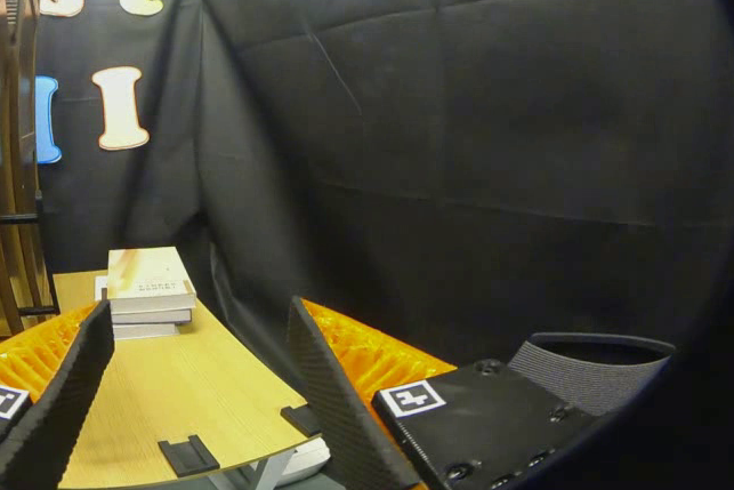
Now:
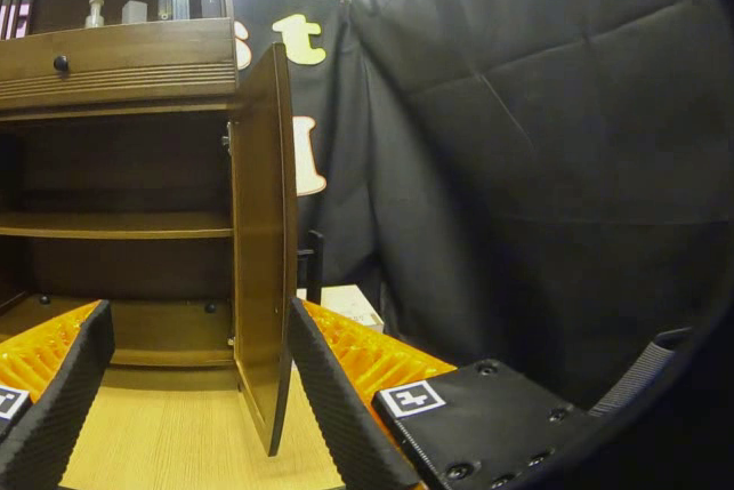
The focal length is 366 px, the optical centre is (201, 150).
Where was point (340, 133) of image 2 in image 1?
[169, 86]
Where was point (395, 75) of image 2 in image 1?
[229, 31]
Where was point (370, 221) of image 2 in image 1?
[196, 179]
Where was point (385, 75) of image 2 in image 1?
[220, 31]
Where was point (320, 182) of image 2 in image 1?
[142, 136]
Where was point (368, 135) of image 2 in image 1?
[196, 92]
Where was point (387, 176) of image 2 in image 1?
[212, 135]
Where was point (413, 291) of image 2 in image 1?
[243, 256]
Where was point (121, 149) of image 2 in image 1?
out of view
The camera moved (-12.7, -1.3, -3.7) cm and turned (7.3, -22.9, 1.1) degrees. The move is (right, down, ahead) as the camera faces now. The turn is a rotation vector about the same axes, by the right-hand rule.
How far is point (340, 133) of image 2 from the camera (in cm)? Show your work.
Match in image 1: (169, 86)
Lens distortion: too large to triangulate
Estimated depth ≈ 131.9 cm
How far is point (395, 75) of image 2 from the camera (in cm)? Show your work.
Match in image 1: (229, 31)
Lens distortion: too large to triangulate
Estimated depth ≈ 108.8 cm
